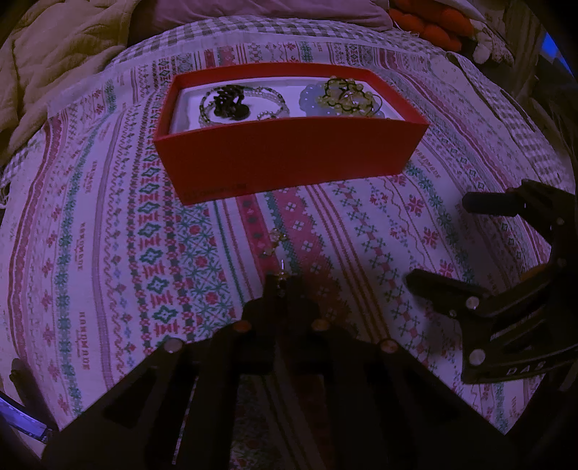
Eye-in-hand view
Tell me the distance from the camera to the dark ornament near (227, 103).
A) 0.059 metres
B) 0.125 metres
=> B)
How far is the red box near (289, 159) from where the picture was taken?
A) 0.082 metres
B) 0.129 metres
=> B)
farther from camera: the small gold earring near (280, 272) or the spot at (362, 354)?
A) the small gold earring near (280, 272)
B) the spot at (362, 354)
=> A)
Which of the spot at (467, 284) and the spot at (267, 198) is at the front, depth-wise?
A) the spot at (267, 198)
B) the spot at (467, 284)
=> B)
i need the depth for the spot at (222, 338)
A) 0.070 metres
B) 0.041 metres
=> A)
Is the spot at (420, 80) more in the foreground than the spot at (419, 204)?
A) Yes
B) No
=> B)
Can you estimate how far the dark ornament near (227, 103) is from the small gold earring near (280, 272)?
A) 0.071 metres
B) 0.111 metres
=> B)
